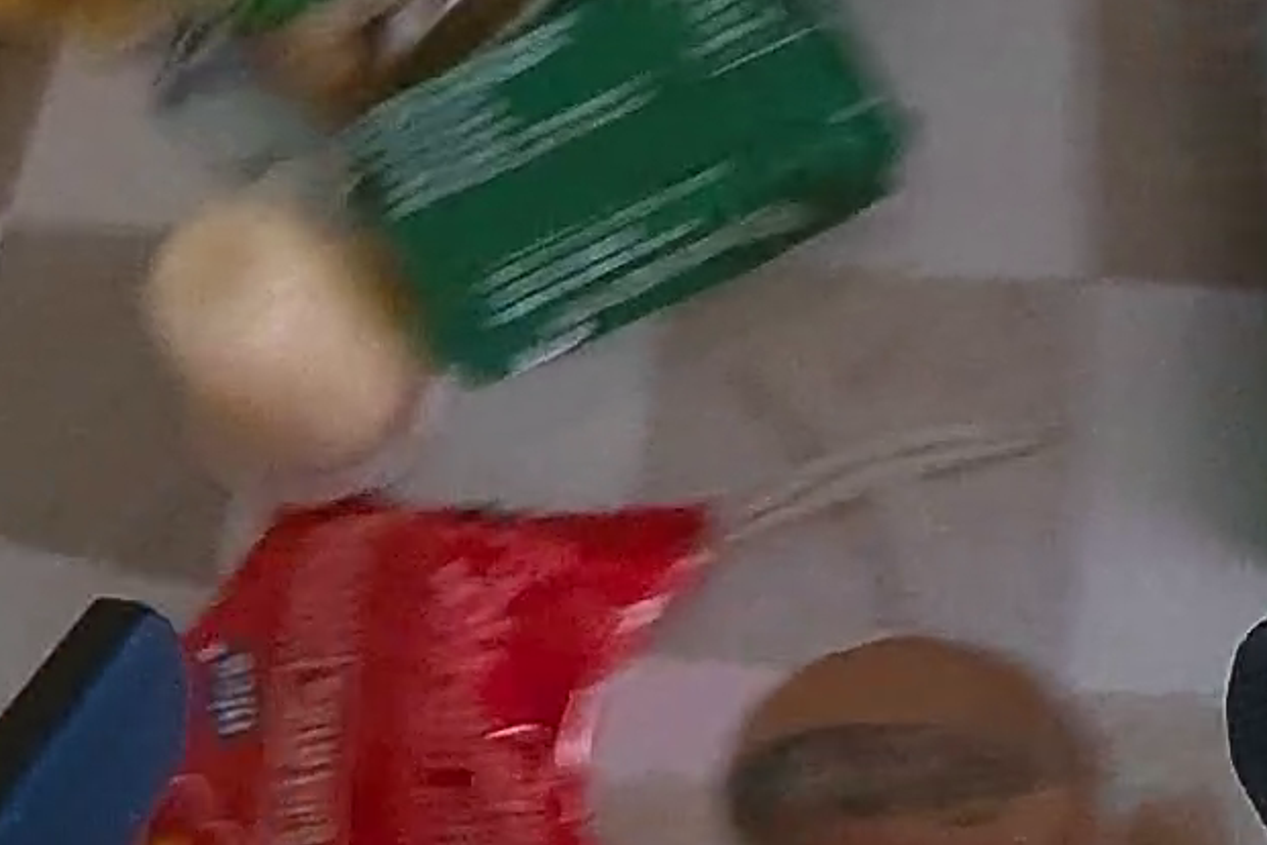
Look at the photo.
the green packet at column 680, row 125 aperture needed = 1.9 inches
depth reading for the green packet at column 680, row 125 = 7.1 inches
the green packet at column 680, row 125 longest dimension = 2.9 inches
